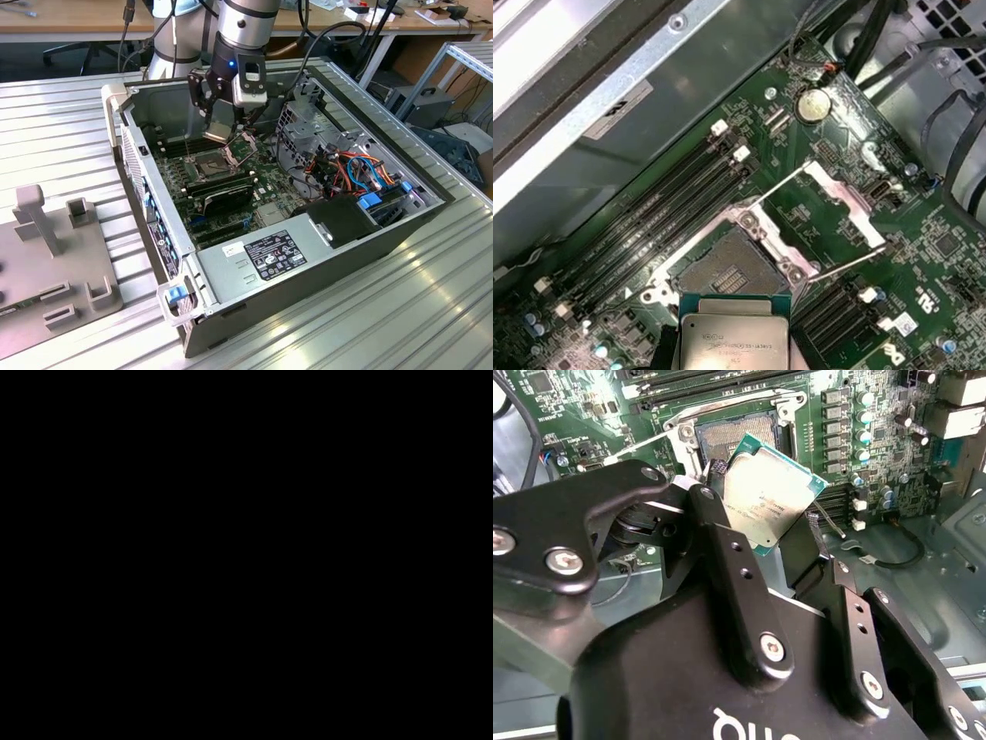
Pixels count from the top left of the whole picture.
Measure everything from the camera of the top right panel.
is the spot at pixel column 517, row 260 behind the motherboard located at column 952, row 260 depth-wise no
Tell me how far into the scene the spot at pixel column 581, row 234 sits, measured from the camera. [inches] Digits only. 9.9
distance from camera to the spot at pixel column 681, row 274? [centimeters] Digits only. 25.1
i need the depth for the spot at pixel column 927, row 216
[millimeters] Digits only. 258
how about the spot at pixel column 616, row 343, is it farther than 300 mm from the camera no
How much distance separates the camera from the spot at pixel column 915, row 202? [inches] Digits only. 10.2
